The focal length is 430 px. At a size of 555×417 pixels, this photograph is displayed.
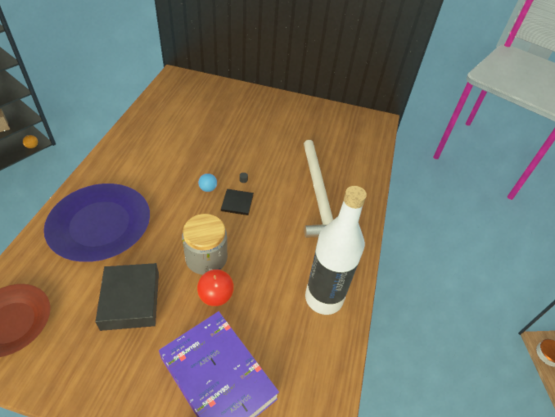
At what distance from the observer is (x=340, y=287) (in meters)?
0.76

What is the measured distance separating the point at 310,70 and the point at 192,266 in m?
0.69

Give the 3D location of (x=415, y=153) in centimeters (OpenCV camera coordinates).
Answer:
(69.0, -27.5, 215.5)

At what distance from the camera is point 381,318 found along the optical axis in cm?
155.2

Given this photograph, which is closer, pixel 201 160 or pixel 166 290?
pixel 166 290

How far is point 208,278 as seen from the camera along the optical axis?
2.602 ft

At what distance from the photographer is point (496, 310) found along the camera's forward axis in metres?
1.61

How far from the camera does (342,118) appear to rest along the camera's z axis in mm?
1237

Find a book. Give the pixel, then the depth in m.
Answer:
[218,378], 0.704 m

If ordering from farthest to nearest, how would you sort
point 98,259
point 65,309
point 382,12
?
point 382,12 → point 98,259 → point 65,309

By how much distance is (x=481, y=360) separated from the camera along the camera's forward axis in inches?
58.20

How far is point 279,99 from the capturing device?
127.6 cm

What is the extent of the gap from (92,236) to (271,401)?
49.5 centimetres

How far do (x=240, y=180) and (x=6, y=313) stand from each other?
0.54 meters

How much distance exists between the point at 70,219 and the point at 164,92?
1.649 ft

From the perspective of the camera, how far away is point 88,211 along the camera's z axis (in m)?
0.94

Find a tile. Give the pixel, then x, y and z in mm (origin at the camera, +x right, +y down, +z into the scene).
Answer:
[236,201], at (-93, -15, 989)

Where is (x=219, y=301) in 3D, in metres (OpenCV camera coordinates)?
(-0.106, 0.170, 0.791)

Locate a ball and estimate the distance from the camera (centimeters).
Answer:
(207, 182), 98.3 centimeters

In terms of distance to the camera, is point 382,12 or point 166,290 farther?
point 382,12

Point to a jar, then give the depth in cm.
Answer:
(205, 243), 79.7 cm
